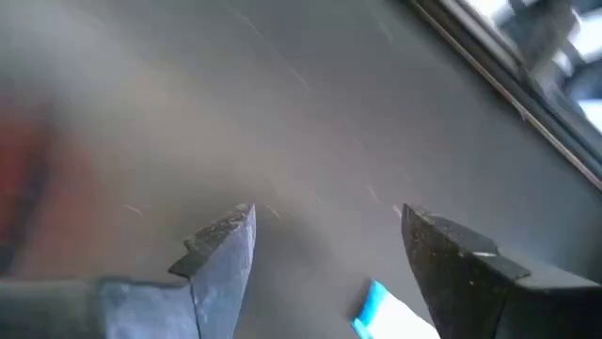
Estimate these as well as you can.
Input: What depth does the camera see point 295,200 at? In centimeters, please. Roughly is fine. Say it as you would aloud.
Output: Twenty-two centimetres.
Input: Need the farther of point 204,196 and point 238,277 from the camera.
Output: Point 204,196.
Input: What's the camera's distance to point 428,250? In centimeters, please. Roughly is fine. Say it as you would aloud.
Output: Nine centimetres.
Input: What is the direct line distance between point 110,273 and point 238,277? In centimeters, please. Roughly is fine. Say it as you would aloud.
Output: Fifteen centimetres.
